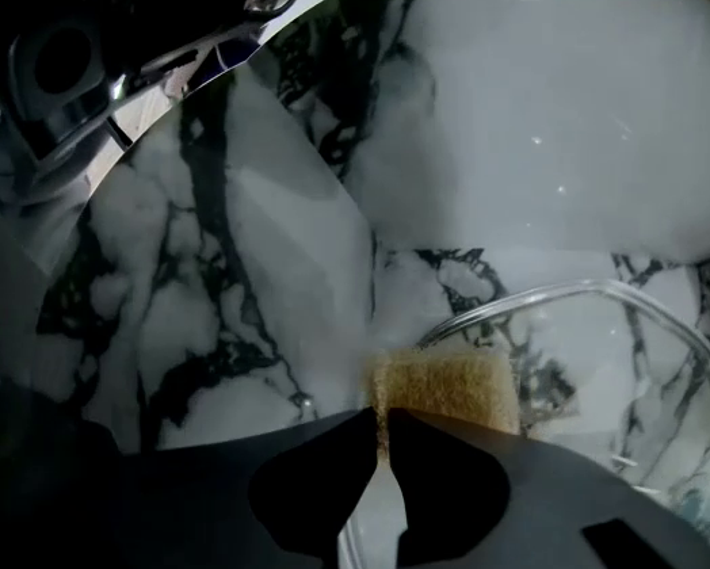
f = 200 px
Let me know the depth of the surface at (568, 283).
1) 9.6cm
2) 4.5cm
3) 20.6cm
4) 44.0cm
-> 1
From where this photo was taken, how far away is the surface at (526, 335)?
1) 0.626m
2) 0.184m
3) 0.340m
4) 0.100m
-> 4
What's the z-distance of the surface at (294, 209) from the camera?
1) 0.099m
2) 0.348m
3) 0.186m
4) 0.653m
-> 1
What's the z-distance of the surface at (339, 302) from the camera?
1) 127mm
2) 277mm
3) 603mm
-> 1
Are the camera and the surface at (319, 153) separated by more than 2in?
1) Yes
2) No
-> 1
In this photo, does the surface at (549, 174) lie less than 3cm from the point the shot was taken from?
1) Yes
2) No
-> 2
